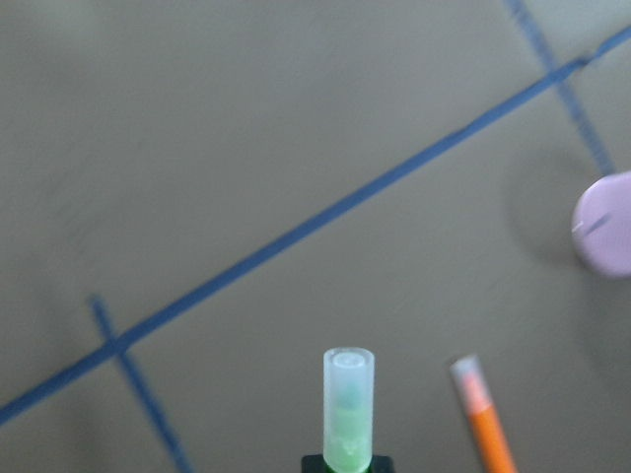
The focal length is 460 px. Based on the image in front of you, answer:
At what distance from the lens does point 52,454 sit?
291 millimetres

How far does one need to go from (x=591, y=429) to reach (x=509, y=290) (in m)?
0.13

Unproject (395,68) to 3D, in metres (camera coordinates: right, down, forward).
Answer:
(0.064, -0.136, 0.366)

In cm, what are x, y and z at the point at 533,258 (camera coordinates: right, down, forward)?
(17.6, 1.6, 37.1)

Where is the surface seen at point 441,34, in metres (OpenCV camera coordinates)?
(0.103, -0.168, 0.377)

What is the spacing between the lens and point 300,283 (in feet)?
1.09

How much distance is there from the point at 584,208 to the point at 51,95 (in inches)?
16.47

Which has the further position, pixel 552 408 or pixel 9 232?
pixel 552 408

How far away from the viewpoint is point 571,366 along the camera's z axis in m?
0.37

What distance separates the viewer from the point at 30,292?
0.30 m

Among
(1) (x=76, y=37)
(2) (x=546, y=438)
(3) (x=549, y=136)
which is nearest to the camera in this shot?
(1) (x=76, y=37)

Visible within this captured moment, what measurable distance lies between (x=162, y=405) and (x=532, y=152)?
13.64 inches

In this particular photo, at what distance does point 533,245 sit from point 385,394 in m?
0.17

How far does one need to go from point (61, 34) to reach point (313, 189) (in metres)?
0.21

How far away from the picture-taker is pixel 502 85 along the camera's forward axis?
15.08 inches

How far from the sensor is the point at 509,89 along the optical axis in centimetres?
38.4

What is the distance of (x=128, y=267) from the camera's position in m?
0.31

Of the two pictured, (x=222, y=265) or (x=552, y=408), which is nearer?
(x=222, y=265)

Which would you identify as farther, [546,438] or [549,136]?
[549,136]

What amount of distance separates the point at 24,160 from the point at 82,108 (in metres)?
0.05

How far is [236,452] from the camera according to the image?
312 mm

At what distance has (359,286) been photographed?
0.34 meters

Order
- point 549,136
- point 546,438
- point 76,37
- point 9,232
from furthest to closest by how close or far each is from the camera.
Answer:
1. point 549,136
2. point 546,438
3. point 76,37
4. point 9,232
